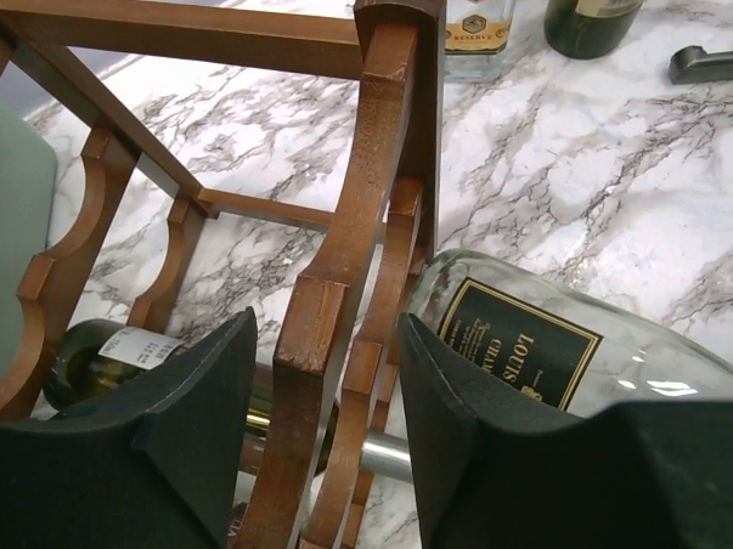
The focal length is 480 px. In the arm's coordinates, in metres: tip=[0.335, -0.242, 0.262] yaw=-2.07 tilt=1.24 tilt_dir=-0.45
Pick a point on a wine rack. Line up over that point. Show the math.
Wine rack: at (388, 50)
Going straight down, the gripper lands at: (326, 323)
Gap right in the picture ≈ 0.024 m
Gap up in the picture ≈ 0.086 m
Picture right, in the arm's axes = (cos(yaw), sin(yaw)) = (cos(-2.07), sin(-2.07)) = (-0.479, -0.878)
Picture up, in the arm's axes = (-sin(yaw), cos(yaw)) = (0.878, -0.479)
Move = gap right * picture right + gap up * picture up = 0.024 * (-0.479, -0.878) + 0.086 * (0.878, -0.479) = (0.064, -0.062) m
New position = tip + move = (0.335, -0.242) + (0.064, -0.062) = (0.399, -0.304) m
Distance to move = sqrt(0.064^2 + (-0.062)^2) = 0.089 m
Already lined up (within 0.02 m)? 0.089 >= 0.02, so no
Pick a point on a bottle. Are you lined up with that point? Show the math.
Bottle: at (578, 354)
Going straight down, the gripper lands at: (326, 323)
Gap right in the picture ≈ 0.108 m
Gap up in the picture ≈ 0.007 m (measured parallel to the ground, though from here the point appears below the landing spot)
Picture right, in the arm's axes = (cos(yaw), sin(yaw)) = (cos(-2.07), sin(-2.07)) = (-0.479, -0.878)
Picture up, in the arm's axes = (-sin(yaw), cos(yaw)) = (0.878, -0.479)
Move = gap right * picture right + gap up * picture up = 0.108 * (-0.479, -0.878) + 0.007 * (0.878, -0.479) = (-0.046, -0.098) m
New position = tip + move = (0.335, -0.242) + (-0.046, -0.098) = (0.289, -0.340) m
Distance to move = sqrt((-0.046)^2 + (-0.098)^2) = 0.108 m
Lined up (within 0.02 m)? 0.108 >= 0.02, so no
